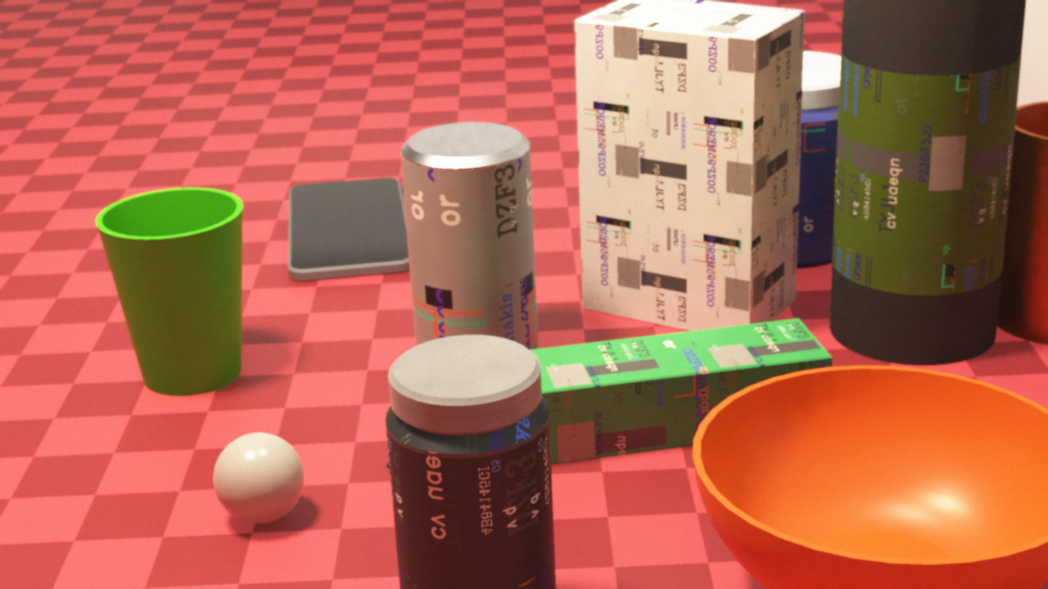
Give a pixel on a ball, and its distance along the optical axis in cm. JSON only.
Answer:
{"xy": [259, 478], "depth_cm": 66.5}

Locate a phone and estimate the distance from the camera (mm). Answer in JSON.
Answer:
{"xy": [346, 230], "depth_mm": 993}

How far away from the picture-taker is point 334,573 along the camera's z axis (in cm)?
64.8

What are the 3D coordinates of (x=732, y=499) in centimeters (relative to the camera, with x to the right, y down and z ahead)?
(8.6, 8.5, 64.0)

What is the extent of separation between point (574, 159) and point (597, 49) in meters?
0.313

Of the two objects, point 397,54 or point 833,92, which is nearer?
point 833,92

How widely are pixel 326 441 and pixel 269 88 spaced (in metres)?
0.645

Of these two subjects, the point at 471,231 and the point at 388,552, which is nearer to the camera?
the point at 388,552

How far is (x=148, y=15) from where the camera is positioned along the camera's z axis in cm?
161.3

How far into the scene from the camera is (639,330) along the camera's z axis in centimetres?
85.6

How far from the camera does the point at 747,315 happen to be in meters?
0.828

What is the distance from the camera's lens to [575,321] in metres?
0.870

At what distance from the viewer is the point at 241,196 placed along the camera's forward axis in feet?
3.558

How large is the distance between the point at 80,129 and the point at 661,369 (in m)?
0.693

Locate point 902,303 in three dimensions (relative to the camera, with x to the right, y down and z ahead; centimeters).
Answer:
(19.4, 0.5, 79.1)

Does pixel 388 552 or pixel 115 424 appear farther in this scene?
pixel 115 424

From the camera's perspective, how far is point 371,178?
1.083 meters

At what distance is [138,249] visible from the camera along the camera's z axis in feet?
2.499

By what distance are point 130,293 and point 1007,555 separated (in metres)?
0.448
